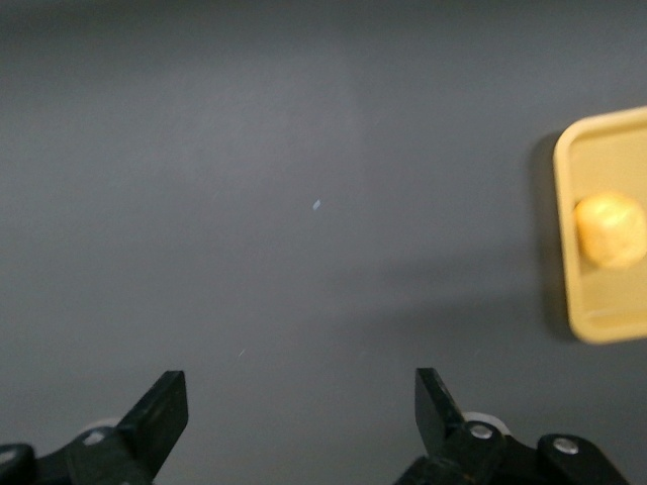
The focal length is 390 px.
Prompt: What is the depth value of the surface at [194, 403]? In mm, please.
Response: 533 millimeters

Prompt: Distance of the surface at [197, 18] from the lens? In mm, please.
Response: 455 millimeters

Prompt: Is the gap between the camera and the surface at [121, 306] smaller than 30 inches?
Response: yes

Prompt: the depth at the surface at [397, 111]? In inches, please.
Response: 18.2 inches

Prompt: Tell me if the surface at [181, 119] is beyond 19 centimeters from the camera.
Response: yes

